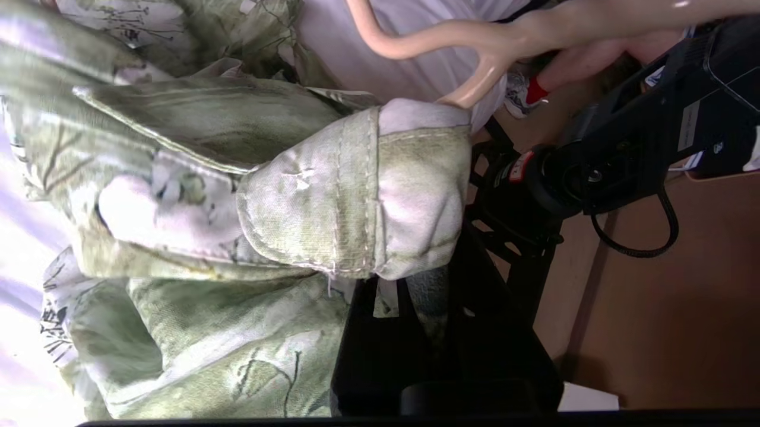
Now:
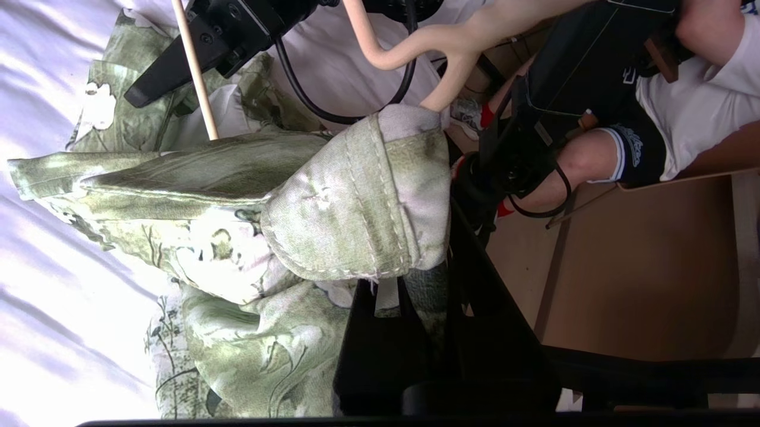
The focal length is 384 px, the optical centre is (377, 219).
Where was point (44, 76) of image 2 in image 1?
out of view
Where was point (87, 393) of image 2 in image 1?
out of view
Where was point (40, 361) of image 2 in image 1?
out of view
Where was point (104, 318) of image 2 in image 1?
[45, 389]
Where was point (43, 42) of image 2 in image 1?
out of view
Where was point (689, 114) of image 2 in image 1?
out of view
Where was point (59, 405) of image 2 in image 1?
out of view
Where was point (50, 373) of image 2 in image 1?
out of view
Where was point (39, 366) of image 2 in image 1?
out of view
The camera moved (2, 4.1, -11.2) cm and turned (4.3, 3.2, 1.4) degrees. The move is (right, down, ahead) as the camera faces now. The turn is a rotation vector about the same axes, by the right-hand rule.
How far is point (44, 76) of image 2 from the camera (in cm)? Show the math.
Match in image 1: out of view, so can't triangulate
Estimated depth ≈ 34.2 cm
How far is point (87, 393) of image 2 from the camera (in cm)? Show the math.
Match in image 1: out of view, so can't triangulate
Estimated depth ≈ 30.7 cm
